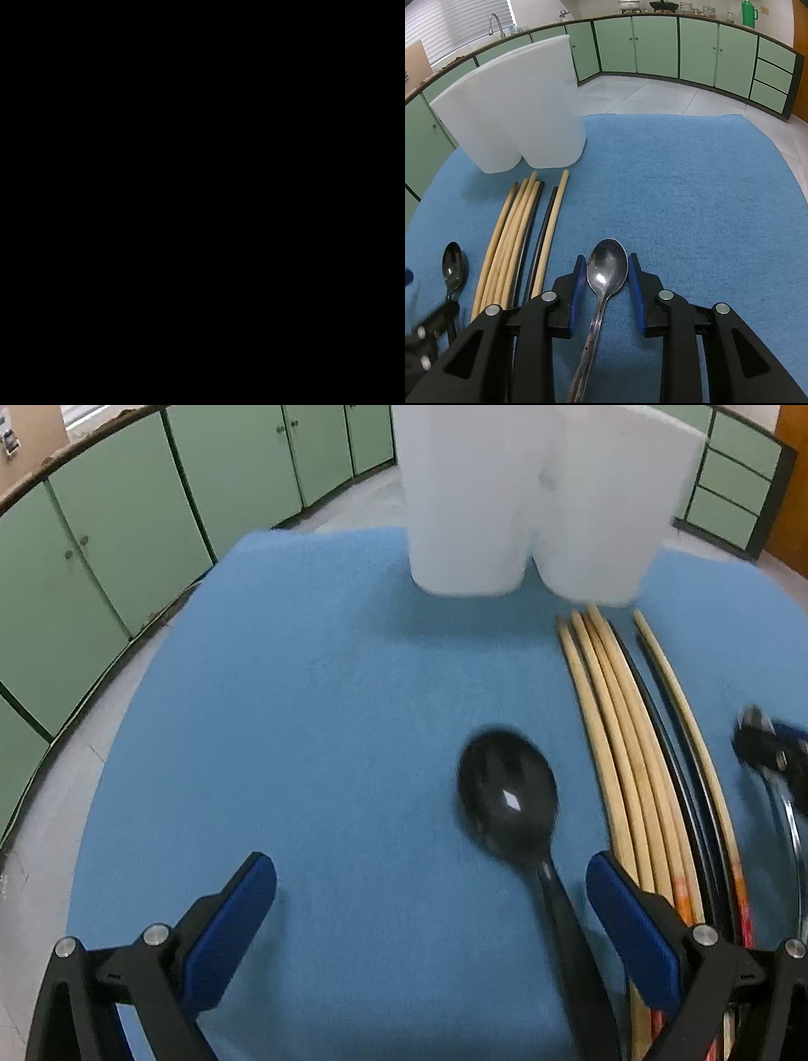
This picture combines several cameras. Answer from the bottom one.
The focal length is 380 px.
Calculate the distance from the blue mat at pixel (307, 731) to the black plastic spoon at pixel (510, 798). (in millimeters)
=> 92mm
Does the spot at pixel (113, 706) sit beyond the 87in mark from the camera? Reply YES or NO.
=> NO
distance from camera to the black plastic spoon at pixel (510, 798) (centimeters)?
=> 12.2cm
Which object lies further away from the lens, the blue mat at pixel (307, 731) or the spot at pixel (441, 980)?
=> The blue mat at pixel (307, 731)
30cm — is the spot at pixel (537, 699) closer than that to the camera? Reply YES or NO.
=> YES
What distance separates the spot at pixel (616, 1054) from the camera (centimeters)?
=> 7.2cm
